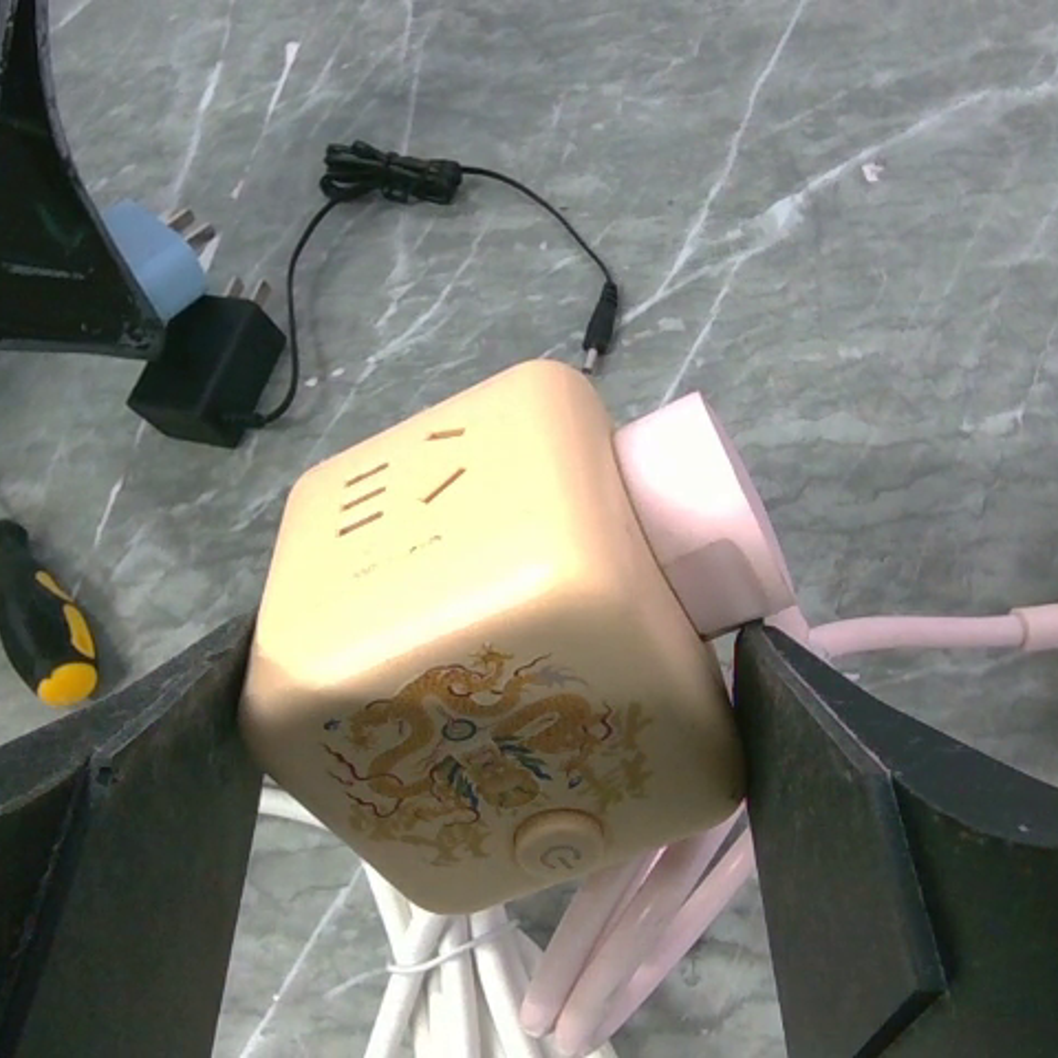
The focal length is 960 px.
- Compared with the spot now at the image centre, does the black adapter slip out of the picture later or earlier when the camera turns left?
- later
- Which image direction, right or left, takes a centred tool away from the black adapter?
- right
